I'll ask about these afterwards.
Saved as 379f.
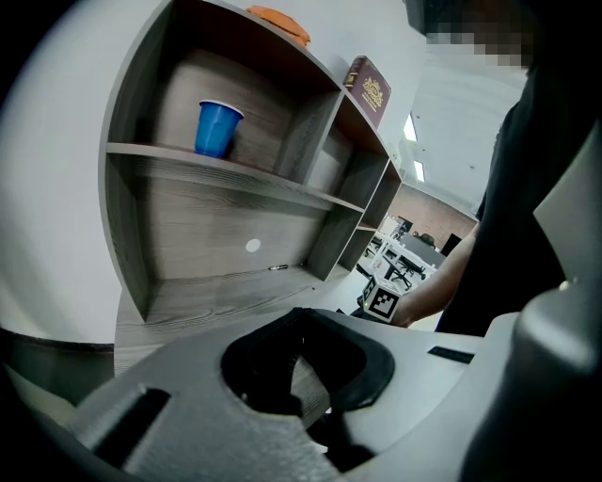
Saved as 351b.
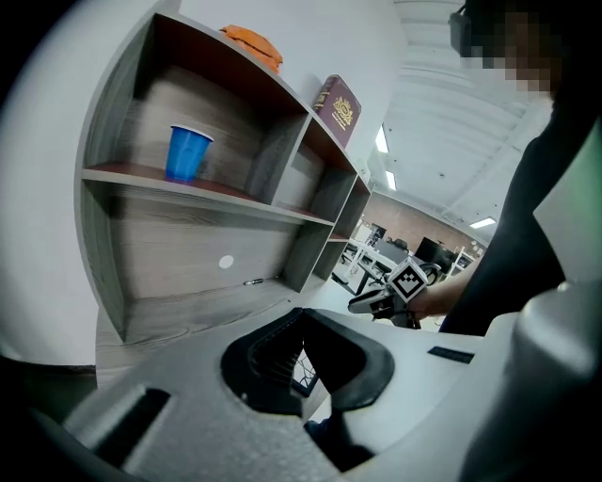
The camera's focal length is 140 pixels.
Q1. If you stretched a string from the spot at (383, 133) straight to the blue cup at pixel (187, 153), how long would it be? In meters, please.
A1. 2.503 meters.

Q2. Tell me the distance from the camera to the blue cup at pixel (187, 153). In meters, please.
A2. 0.162 meters.

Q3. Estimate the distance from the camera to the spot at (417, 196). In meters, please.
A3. 3.894 meters.

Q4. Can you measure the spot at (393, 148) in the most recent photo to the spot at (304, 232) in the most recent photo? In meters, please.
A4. 3.367 meters.

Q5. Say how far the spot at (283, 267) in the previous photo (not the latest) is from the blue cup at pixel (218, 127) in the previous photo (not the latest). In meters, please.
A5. 0.515 meters.

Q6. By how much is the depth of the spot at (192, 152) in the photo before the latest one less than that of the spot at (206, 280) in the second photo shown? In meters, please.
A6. 0.255 meters.

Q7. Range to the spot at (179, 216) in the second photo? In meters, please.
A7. 0.265 meters.

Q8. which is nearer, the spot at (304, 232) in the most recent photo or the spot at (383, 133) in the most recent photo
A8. The spot at (304, 232) in the most recent photo.

